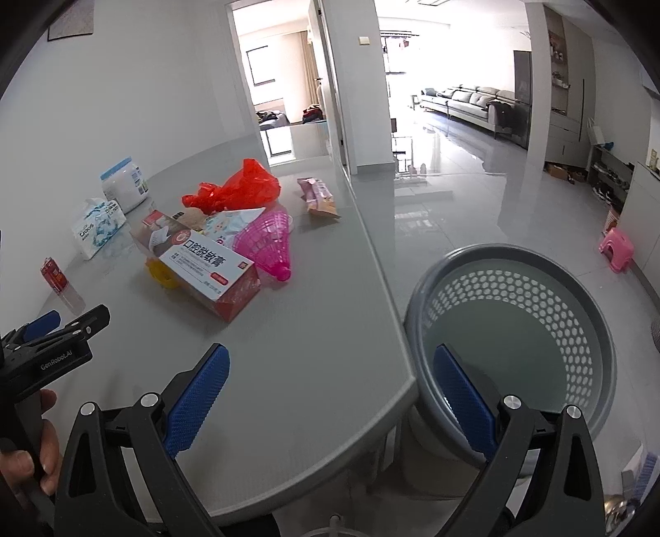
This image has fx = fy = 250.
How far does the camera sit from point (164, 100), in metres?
1.00 metres
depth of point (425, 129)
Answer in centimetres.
350 centimetres
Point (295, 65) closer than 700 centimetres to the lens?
Yes
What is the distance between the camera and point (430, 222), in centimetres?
158 centimetres
